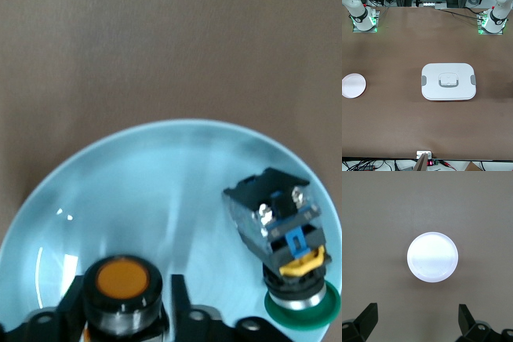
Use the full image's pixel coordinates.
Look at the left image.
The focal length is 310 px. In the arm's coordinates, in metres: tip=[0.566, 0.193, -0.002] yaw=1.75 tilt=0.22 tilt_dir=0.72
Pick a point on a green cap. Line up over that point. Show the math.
Green cap: at (320, 312)
Where the gripper would land: (130, 291)
Error right in the picture ~ 0.094 m
Error up in the picture ~ -0.004 m
Picture right, in the arm's axes = (cos(yaw), sin(yaw)) = (cos(1.75), sin(1.75)) = (-0.178, 0.984)
Picture up, in the arm's axes = (-sin(yaw), cos(yaw)) = (-0.984, -0.178)
Move = error right * picture right + error up * picture up = 0.094 * (-0.178, 0.984) + (-0.004) * (-0.984, -0.178) = (-0.013, 0.093) m
Target = tip + move = (0.566, 0.193) + (-0.013, 0.093) = (0.553, 0.286) m
Distance to move = sqrt((-0.013)**2 + 0.093**2) = 0.094 m
Lined up before the move (within 0.02 m)? 0.094 >= 0.02, so no
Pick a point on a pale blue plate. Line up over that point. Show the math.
Pale blue plate: at (132, 182)
Where the gripper would land: (130, 291)
Error right in the picture ~ 0.004 m
Error up in the picture ~ 0.060 m
Picture right, in the arm's axes = (cos(yaw), sin(yaw)) = (cos(1.75), sin(1.75)) = (-0.178, 0.984)
Picture up, in the arm's axes = (-sin(yaw), cos(yaw)) = (-0.984, -0.178)
Move = error right * picture right + error up * picture up = 0.004 * (-0.178, 0.984) + 0.060 * (-0.984, -0.178) = (-0.060, -0.007) m
Target = tip + move = (0.566, 0.193) + (-0.060, -0.007) = (0.506, 0.186) m
Distance to move = sqrt((-0.060)**2 + (-0.007)**2) = 0.060 m
Lined up before the move (within 0.02 m)? 0.060 >= 0.02, so no
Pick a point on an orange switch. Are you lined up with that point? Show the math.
Orange switch: at (121, 282)
Where the gripper would land: (130, 291)
Error right in the picture ~ -0.004 m
Error up in the picture ~ 0.025 m
Picture right, in the arm's axes = (cos(yaw), sin(yaw)) = (cos(1.75), sin(1.75)) = (-0.178, 0.984)
Picture up, in the arm's axes = (-sin(yaw), cos(yaw)) = (-0.984, -0.178)
Move = error right * picture right + error up * picture up = -0.004 * (-0.178, 0.984) + 0.025 * (-0.984, -0.178) = (-0.024, -0.008) m
Target = tip + move = (0.566, 0.193) + (-0.024, -0.008) = (0.542, 0.185) m
Distance to move = sqrt((-0.024)**2 + (-0.008)**2) = 0.025 m
Lined up (within 0.02 m)? 0.025 >= 0.02, so no
